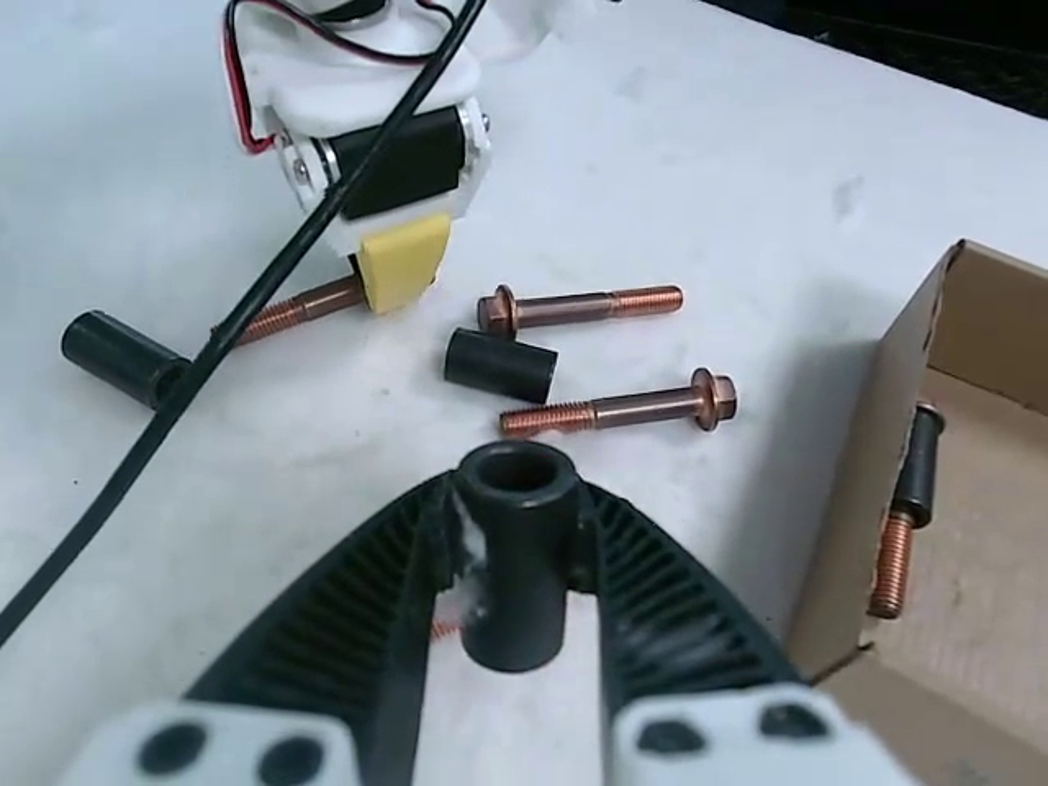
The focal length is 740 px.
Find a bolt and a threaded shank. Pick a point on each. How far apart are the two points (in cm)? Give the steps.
Bolt: at (708, 400), depth ≈ 22.7 cm
Threaded shank: at (521, 424), depth ≈ 22.3 cm
Offset across the image ≈ 5.8 cm
Depth offset = 22.7 - 22.3 = 0.4 cm
Total distance = sqrt(offset across the image^2 + depth offset^2) = sqrt(5.8^2 + 0.4^2) = 5.8 cm
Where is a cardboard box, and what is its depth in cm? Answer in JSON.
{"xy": [976, 647], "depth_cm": 20.0}
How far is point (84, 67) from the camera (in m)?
0.312
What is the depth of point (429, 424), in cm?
22.6
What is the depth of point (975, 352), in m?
0.244
